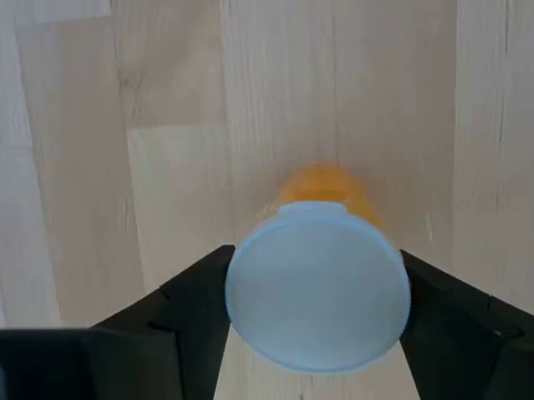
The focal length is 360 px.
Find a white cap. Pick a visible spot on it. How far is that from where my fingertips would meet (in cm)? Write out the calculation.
Where the fingertips would meet: at (314, 266), depth ≈ 11.0 cm
White cap: at (317, 282), depth ≈ 8.6 cm
Ahead = object depth - fingertip depth = 8.6 - 11.0 = -2.4 cm
Right of the fingertips ≈ -0.1 cm
Down from the fingertips ≈ 0.0 cm
Distance = sqrt(ahead^2 + right^2 + down^2) = sqrt((-2.4)^2 + (-0.1)^2 + 0.0^2) = 2.4 cm
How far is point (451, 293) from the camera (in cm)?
7.4
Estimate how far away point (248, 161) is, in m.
0.156
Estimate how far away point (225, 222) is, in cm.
16.2
